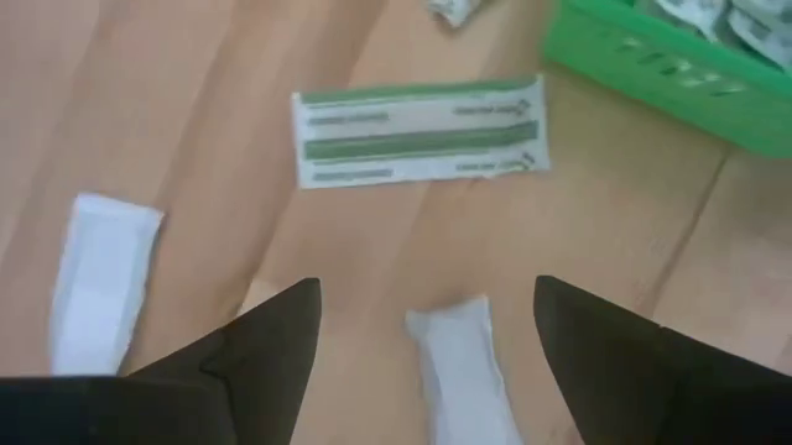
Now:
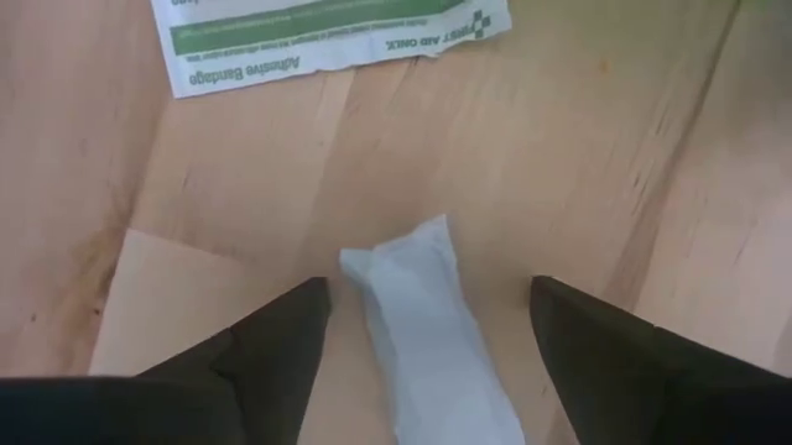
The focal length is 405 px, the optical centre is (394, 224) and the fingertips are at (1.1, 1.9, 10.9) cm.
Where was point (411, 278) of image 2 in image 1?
[457, 342]
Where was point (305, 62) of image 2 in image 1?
[396, 173]
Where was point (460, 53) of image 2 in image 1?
[509, 178]
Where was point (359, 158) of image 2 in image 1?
[427, 243]
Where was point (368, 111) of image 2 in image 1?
[437, 212]
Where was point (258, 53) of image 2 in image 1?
[364, 164]
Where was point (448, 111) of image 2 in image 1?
[496, 217]
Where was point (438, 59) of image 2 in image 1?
[493, 181]
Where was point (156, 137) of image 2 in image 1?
[283, 214]
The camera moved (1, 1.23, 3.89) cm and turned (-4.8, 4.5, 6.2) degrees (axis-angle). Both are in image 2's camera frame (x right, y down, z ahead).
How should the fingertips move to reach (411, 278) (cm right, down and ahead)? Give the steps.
Same point in image 1: (457, 342)
Lens distortion: small
Without the rotation = (457, 342) rotated by (4.8, -4.5, -6.2) degrees = (434, 300)
Shift in x = 434 - 411 = 23 px
Pixels from centre = 434 - 394 = 40 px
Depth = (focal length * move right - pixels from centre * move ahead) / shift = (405 * 1 - 40 * 3.89) / 23 = (405 - 155.6) / 23 = 249.4 / 23 = 10.8 cm
Right of the camera = (x - centre x) * depth / focal length = (411 - 394) * 10.8 / 405 = 0.5 cm
Down from the camera = (y - centre y) * depth / focal length = (278 - 224) * 10.8 / 405 = 1.4 cm
Offset = (right, down, depth) - fingertips = (0.5, 1.4, 10.8) - (1.1, 1.9, 10.9) = (-0.6, -0.5, -0.1) cm
Between the fingers? yes
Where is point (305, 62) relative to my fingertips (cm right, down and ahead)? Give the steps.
Same point in image 1: (396, 173)
Lens distortion: small
Without the rotation = (396, 173) rotated by (4.8, -4.5, -6.2) degrees = (356, 140)
Shift in y = 140 - 62 = 78 px
Pixels from centre = 140 - 224 = -84 px
Depth = (focal length * move down - pixels from centre * move ahead) / shift = (405 * 1.23 - (-84) * 3.89) / 78 = (498.15 - (-326.76)) / 78 = 824.91 / 78 = 10.6 cm
Right of the camera = (x - centre x) * depth / focal length = (305 - 394) * 10.6 / 405 = -2.3 cm
Down from the camera = (y - centre y) * depth / focal length = (62 - 224) * 10.6 / 405 = -4.2 cm
Offset = (right, down, depth) - fingertips = (-2.3, -4.2, 10.6) - (1.1, 1.9, 10.9) = (-3.4, -6.1, -0.3) cm
Between the fingers? no
